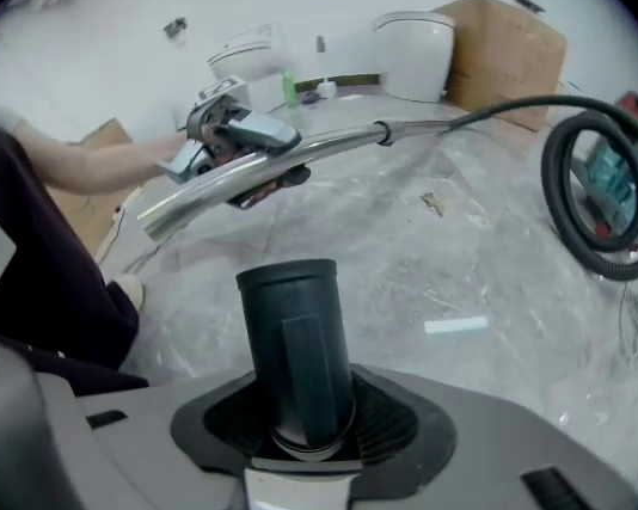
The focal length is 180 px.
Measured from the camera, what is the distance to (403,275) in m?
0.230

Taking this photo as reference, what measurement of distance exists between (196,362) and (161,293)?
0.612 feet

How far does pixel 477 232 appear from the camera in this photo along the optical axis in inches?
9.77

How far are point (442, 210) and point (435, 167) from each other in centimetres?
15.7

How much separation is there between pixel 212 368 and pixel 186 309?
0.389 ft

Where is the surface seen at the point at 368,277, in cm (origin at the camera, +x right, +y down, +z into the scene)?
(6.7, 3.0, 23.7)

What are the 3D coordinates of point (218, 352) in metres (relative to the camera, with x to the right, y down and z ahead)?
(-0.141, 0.135, 0.209)

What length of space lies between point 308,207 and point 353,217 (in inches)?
3.51

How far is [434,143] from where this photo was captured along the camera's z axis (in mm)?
439

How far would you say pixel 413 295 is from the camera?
0.694ft

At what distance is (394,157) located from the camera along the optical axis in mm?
408

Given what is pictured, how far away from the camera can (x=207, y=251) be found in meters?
0.328

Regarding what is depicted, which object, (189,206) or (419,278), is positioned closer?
(189,206)

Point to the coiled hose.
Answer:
(608, 195)

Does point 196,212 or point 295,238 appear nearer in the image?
point 196,212

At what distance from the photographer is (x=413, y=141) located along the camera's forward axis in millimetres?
455

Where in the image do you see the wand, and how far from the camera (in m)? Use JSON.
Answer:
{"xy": [321, 147], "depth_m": 0.196}

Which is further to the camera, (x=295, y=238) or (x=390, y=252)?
(x=295, y=238)

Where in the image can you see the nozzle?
(298, 338)

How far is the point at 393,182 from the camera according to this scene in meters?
0.348
